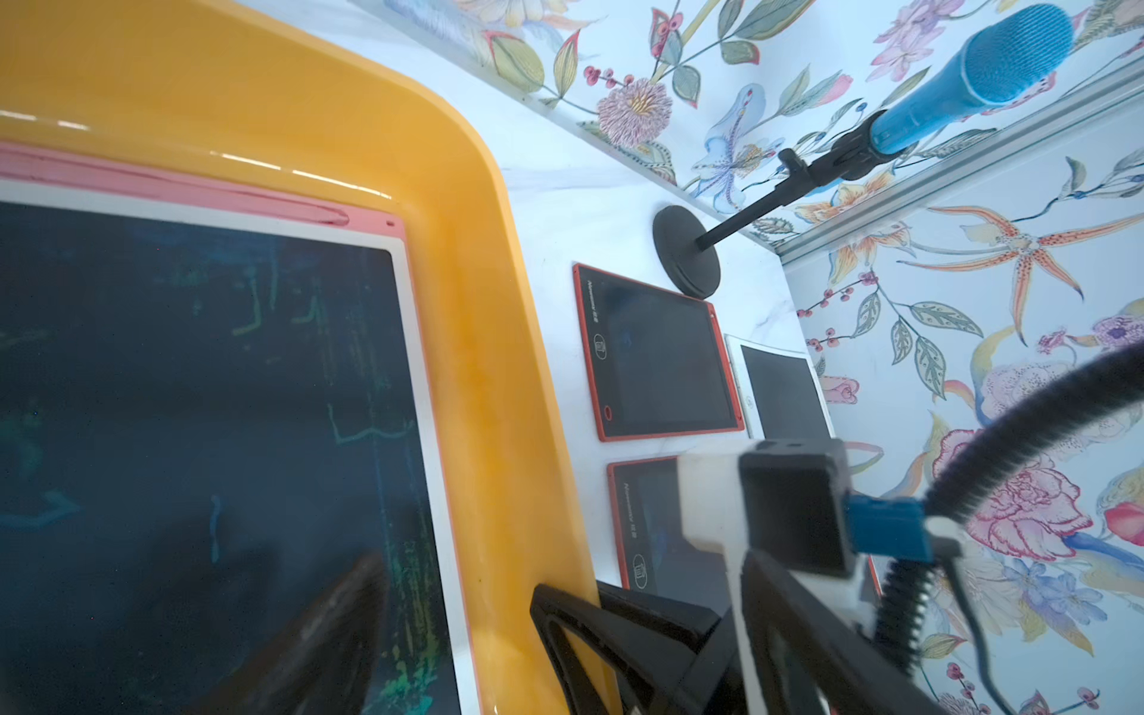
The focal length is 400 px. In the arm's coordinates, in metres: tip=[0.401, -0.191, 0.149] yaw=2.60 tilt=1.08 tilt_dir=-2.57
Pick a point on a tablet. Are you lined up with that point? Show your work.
Tablet: pixel (649, 331)
Going straight down, the gripper lands at: (392, 564)
Offset right in the picture ≈ 0.206 m
Offset up in the picture ≈ 0.181 m
Picture right, in the arm's axes = (cos(yaw), sin(yaw)) = (cos(2.60), sin(2.60)) = (-0.857, 0.516)
Picture up, in the arm's axes = (-sin(yaw), cos(yaw)) = (-0.516, -0.857)
Move = offset right · picture right + offset up · picture up = 0.206 · (-0.857, 0.516) + 0.181 · (-0.516, -0.857) = (-0.270, -0.049) m
Target = tip + move = (0.401, -0.191) + (-0.270, -0.049) = (0.131, -0.240) m
Length of the move = √((-0.270)² + (-0.049)²) = 0.274 m
Lined up (within 0.02 m)? 0.274 ≥ 0.02, so no
